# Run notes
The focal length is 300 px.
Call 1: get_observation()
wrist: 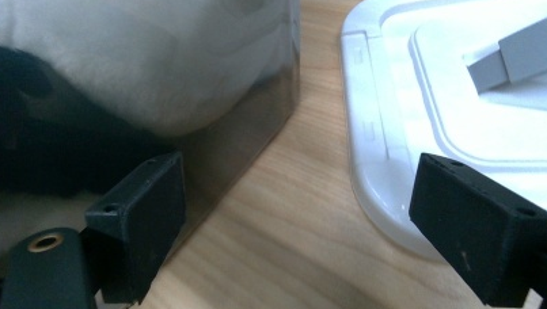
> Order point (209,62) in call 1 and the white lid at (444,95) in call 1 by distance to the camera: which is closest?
point (209,62) in call 1
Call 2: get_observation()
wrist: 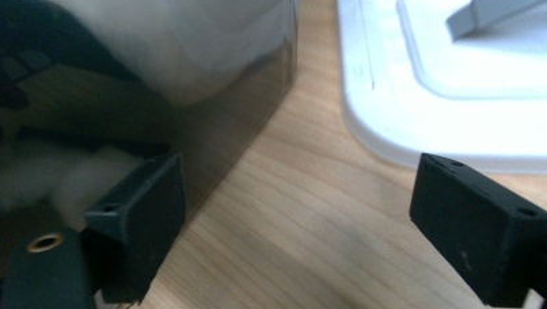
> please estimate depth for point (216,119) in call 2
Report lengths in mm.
117
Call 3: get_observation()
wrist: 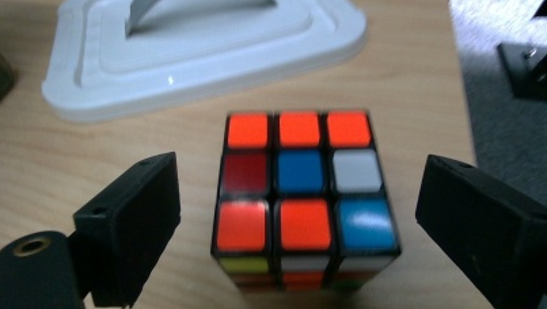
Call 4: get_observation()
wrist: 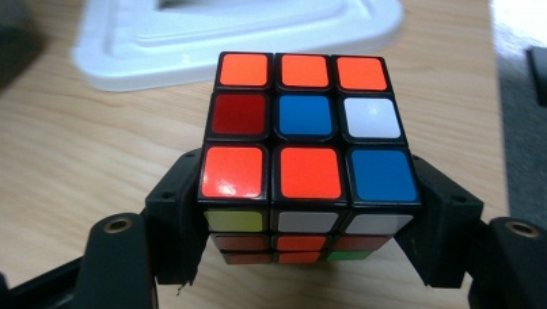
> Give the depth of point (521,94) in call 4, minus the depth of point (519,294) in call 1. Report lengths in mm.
970
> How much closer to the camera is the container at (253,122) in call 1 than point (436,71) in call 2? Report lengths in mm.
24
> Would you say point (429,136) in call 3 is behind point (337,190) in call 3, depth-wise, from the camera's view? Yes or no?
Yes.
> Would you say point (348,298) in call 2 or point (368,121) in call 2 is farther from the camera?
point (368,121) in call 2
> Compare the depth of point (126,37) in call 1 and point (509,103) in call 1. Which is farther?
point (509,103) in call 1
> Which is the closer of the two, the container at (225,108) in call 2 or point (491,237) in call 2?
point (491,237) in call 2
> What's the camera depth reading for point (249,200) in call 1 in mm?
144
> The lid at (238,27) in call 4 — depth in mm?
216
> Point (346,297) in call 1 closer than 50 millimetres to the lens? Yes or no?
No.
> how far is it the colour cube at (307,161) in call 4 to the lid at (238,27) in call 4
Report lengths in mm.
174
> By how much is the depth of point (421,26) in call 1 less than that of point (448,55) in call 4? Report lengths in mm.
32
